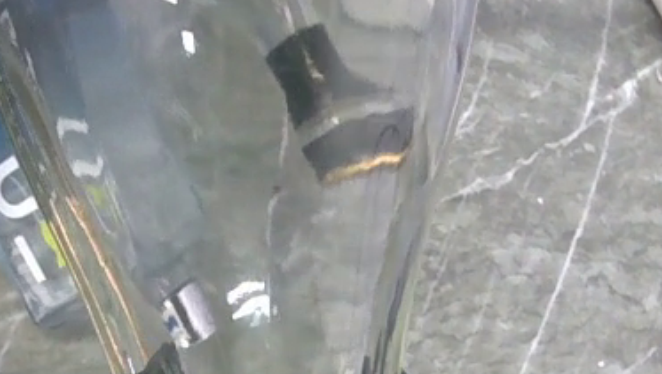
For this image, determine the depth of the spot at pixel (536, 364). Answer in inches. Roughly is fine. 18
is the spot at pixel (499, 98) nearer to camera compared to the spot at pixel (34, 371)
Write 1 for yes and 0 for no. 0
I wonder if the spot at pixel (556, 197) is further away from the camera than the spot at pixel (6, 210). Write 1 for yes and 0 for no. 1
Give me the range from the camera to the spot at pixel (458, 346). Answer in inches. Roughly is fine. 17
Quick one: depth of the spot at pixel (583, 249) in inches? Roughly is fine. 19
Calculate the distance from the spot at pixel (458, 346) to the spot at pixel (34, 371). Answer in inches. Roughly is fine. 9
